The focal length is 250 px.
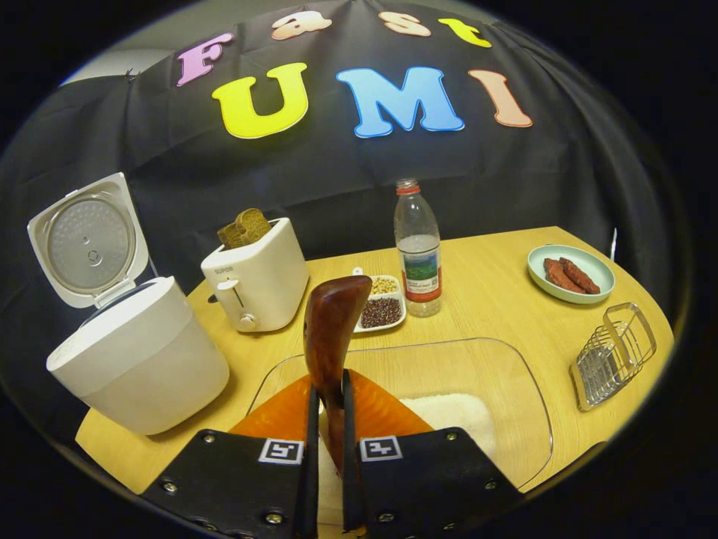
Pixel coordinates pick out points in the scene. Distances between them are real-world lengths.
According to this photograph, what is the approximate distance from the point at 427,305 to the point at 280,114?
2.461ft

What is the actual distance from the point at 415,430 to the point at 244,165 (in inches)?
33.43

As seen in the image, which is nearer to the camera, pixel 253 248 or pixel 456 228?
pixel 253 248

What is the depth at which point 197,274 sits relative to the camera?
0.83 meters

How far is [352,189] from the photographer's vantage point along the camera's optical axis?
71.9cm

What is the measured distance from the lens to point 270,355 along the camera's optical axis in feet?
1.16

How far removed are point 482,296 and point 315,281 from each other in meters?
0.38

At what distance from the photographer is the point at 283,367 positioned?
1.054ft

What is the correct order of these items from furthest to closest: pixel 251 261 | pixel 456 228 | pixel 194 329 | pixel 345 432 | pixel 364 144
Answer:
pixel 456 228, pixel 364 144, pixel 251 261, pixel 194 329, pixel 345 432

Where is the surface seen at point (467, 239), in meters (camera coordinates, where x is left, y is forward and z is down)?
(-0.318, 0.648, -0.099)

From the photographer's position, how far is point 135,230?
1.158 ft

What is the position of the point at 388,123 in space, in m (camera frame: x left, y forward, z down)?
(-0.110, 0.623, -0.517)

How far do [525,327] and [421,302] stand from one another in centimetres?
18.4

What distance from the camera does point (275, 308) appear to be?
1.275ft

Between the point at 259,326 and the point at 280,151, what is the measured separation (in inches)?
23.99

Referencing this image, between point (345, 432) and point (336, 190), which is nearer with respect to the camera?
point (345, 432)

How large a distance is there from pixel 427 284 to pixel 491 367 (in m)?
0.17

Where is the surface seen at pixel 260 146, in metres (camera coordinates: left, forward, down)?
(0.304, 0.641, -0.458)

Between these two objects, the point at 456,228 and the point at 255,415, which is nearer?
the point at 255,415

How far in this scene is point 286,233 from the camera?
1.512 ft

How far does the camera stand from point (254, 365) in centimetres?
33.2

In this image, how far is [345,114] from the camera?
609 millimetres

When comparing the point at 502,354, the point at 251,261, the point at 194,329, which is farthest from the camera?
the point at 251,261
